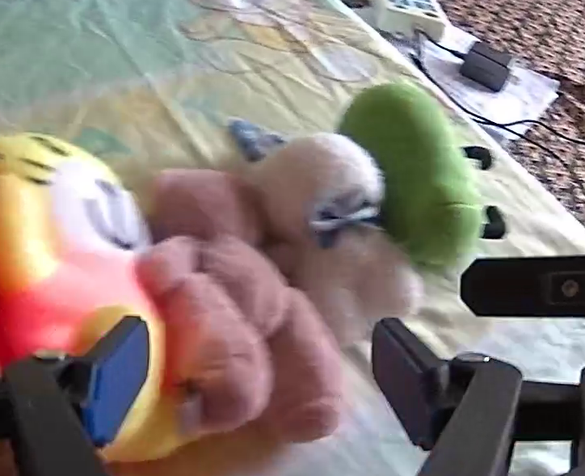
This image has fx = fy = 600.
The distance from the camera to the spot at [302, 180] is 0.323 m.
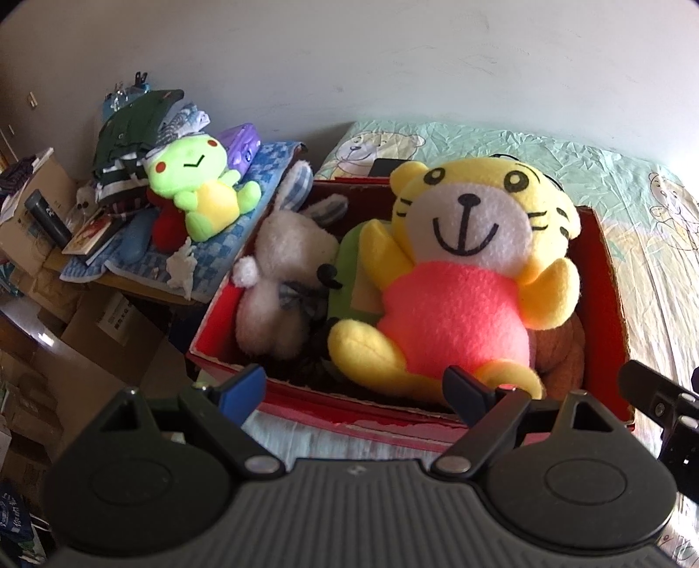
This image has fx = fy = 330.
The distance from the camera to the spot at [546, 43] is 0.371 m.
